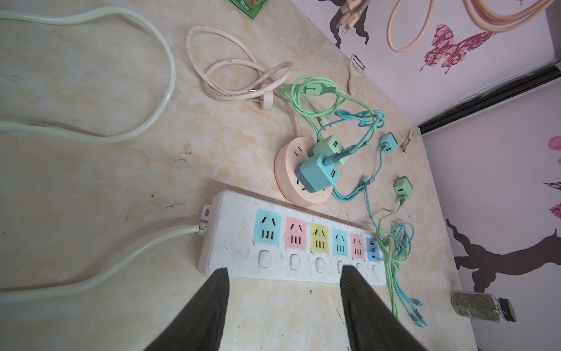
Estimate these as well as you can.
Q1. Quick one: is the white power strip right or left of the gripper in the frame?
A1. left

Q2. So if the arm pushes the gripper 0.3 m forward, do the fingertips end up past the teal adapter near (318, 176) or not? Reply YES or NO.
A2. YES

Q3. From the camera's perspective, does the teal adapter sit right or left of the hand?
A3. right

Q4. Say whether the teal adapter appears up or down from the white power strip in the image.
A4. up

